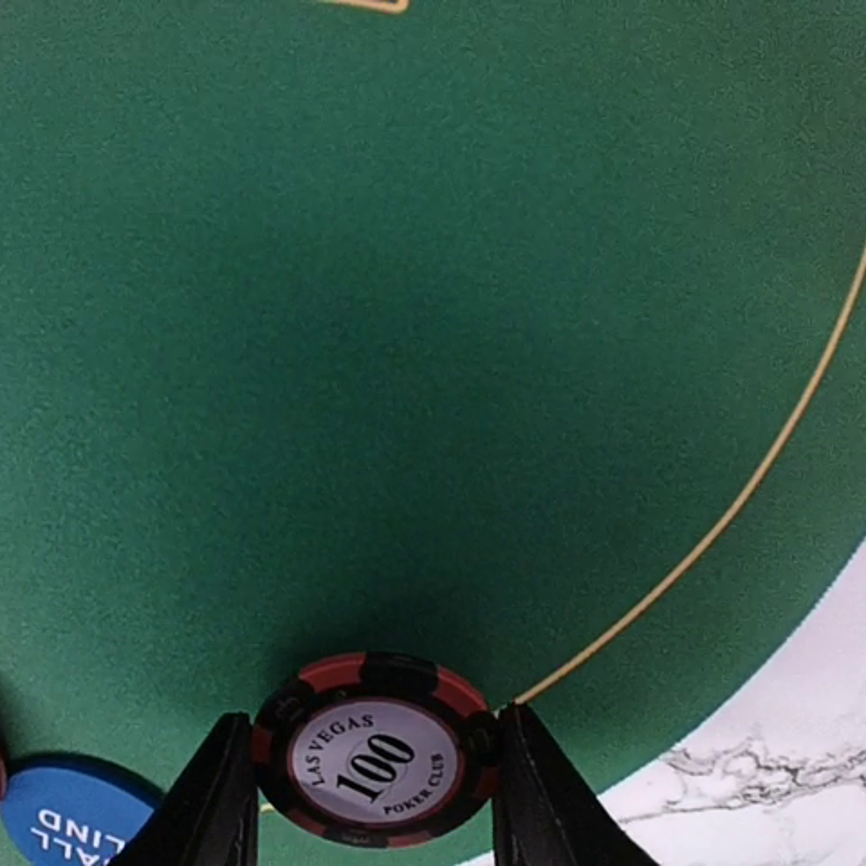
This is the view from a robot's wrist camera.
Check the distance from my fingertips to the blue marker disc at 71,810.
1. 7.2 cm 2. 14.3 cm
1. 7.2 cm

